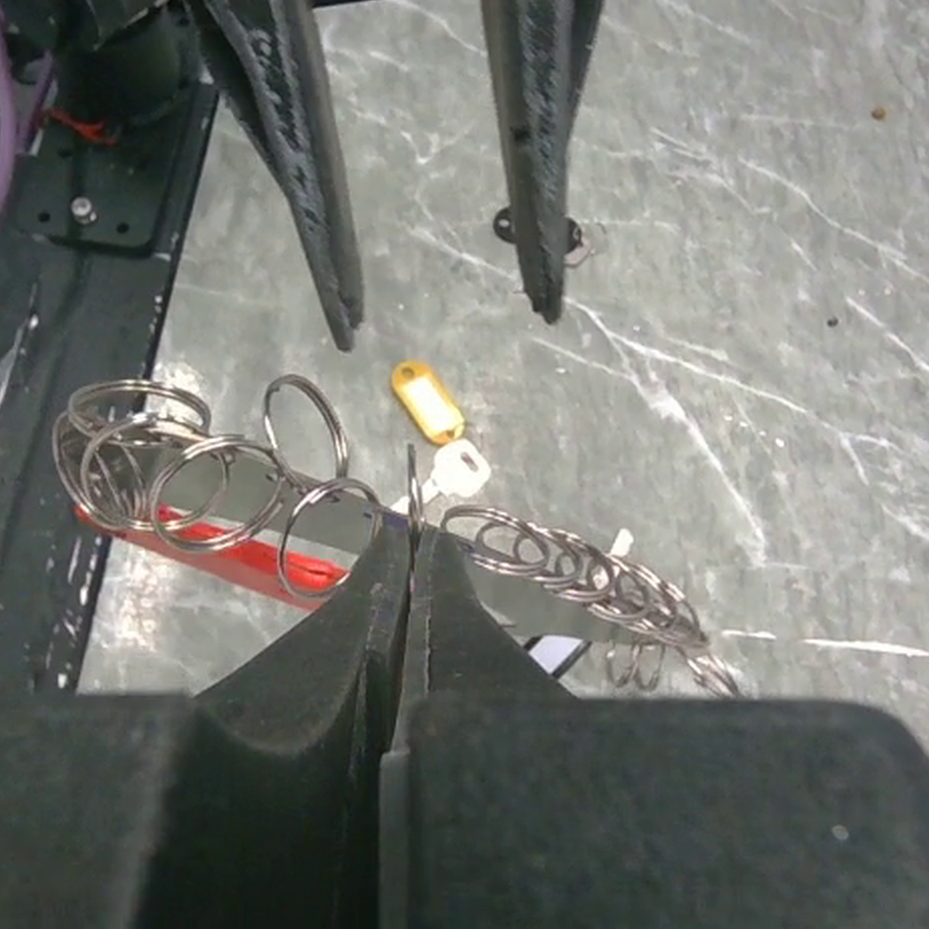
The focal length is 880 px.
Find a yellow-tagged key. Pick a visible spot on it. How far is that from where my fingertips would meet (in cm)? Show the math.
Where the fingertips would meet: pixel (414, 552), depth ≈ 14.9 cm
Yellow-tagged key: pixel (417, 387), depth ≈ 43.9 cm
Ahead = object depth - fingertip depth = 43.9 - 14.9 = 29.0 cm
Right of the fingertips ≈ -1.0 cm
Down from the fingertips ≈ -4.6 cm
Distance = √(ahead² + right² + down²) = √(29.0² + (-1.0)² + (-4.6)²) = 29.4 cm
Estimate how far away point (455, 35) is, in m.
0.527
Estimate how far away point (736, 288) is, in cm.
48.4
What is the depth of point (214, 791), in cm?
3.8
